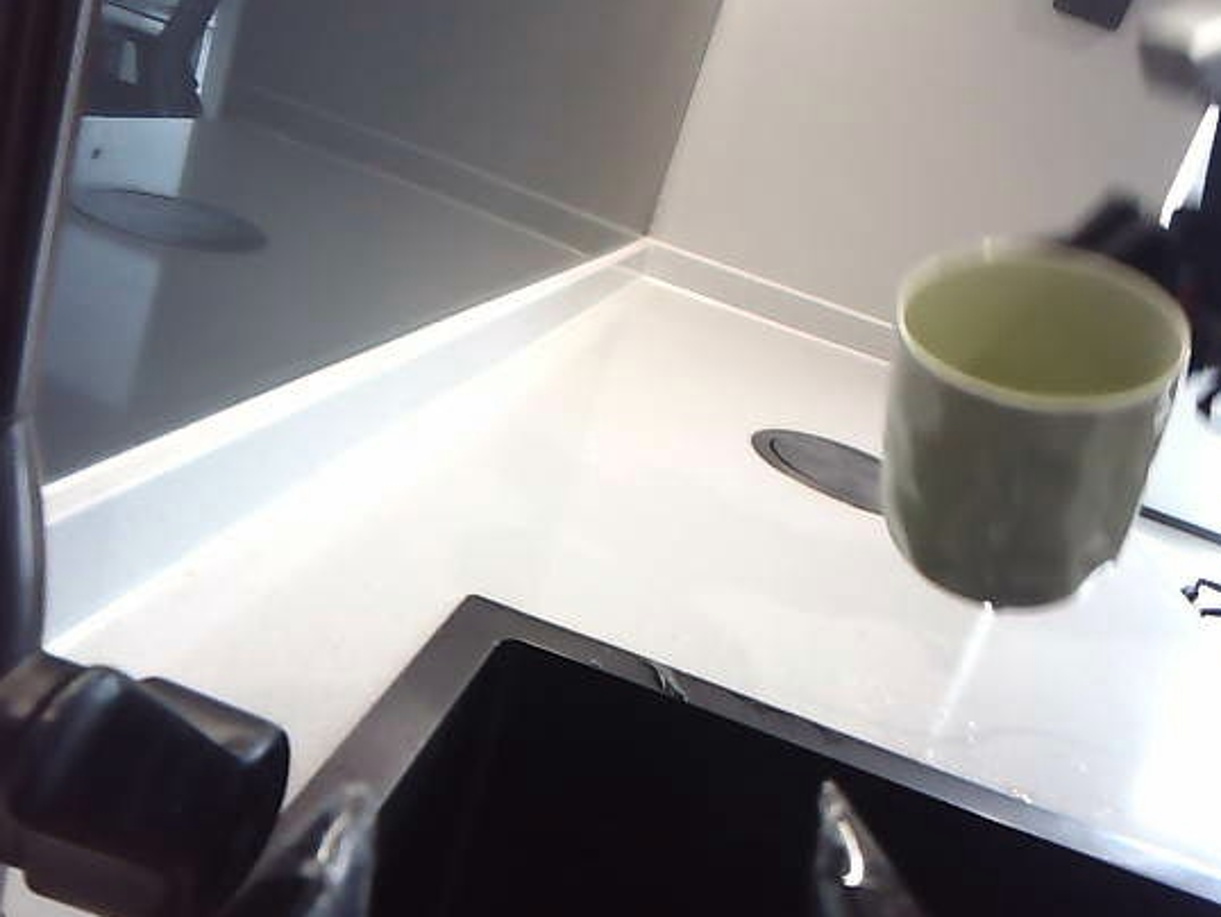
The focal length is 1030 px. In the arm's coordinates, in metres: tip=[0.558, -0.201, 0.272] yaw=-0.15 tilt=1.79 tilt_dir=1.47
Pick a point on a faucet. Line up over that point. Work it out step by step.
Faucet: pixel (85, 822)
Spot straight below the gripper: below the picture
Error right in the picture ≈ -0.085 m
Error up in the picture ≈ 0.079 m
Picture right, in the arm's axes = (cos(yaw), sin(yaw)) = (cos(-0.15), sin(-0.15)) = (0.989, -0.149)
Picture up, in the arm's axes = (-sin(yaw), cos(yaw)) = (0.149, 0.989)
Move = error right · picture right + error up · picture up = -0.085 · (0.989, -0.149) + 0.079 · (0.149, 0.989) = (-0.072, 0.091) m
Goal = tip + move = (0.558, -0.201) + (-0.072, 0.091) = (0.486, -0.110) m
Distance to move = √((-0.072)² + 0.091²) = 0.116 m
Lined up before the move (within 0.02 m)? 0.116 ≥ 0.02, so no
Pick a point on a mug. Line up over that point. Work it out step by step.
Mug: pixel (1042, 355)
Spot straight below the gripper: below the picture
Error right in the picture ≈ 0.135 m
Error up in the picture ≈ 0.281 m
Picture right, in the arm's axes = (cos(yaw), sin(yaw)) = (cos(-0.15), sin(-0.15)) = (0.989, -0.149)
Picture up, in the arm's axes = (-sin(yaw), cos(yaw)) = (0.149, 0.989)
Move = error right · picture right + error up · picture up = 0.135 · (0.989, -0.149) + 0.281 · (0.149, 0.989) = (0.175, 0.258) m
Goal = tip + move = (0.558, -0.201) + (0.175, 0.258) = (0.733, 0.057) m
Distance to move = √(0.175² + 0.258²) = 0.312 m
Lined up before the move (within 0.02 m)? 0.312 ≥ 0.02, so no
